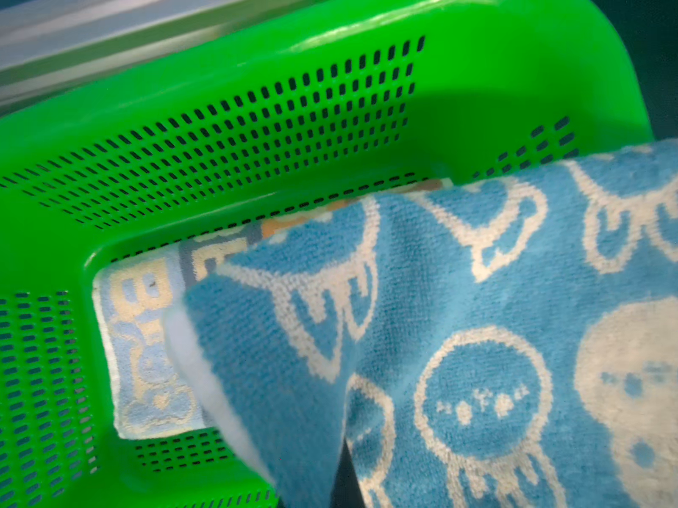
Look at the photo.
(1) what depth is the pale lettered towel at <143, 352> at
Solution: About 20.6cm.
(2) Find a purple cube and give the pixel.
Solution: Not in frame.
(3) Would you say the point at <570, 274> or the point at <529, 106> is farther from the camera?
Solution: The point at <529, 106>.
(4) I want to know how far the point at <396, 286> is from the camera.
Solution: About 9.3cm.
